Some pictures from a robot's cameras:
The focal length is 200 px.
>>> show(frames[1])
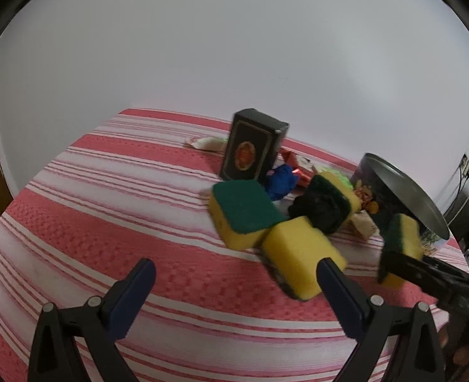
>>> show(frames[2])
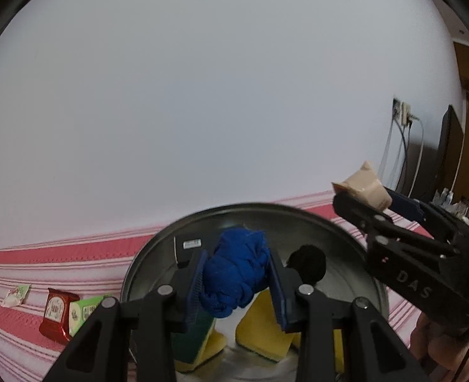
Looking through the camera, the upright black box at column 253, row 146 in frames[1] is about 21 centimetres away.
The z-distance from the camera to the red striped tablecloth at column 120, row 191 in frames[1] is 20 centimetres.
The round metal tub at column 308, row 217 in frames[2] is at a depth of 27 centimetres.
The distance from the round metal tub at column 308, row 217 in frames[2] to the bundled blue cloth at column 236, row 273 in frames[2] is 21 centimetres.
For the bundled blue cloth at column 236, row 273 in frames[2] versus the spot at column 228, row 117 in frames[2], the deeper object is the spot at column 228, row 117 in frames[2].
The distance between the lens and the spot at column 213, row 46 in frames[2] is 24 centimetres.
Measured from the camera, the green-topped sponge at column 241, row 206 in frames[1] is 18 centimetres away.
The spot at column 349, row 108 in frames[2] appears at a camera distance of 38 centimetres.
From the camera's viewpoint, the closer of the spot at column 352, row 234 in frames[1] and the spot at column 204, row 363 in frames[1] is the spot at column 204, row 363 in frames[1].
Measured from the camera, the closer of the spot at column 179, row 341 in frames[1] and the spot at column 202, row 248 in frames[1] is the spot at column 179, row 341 in frames[1].
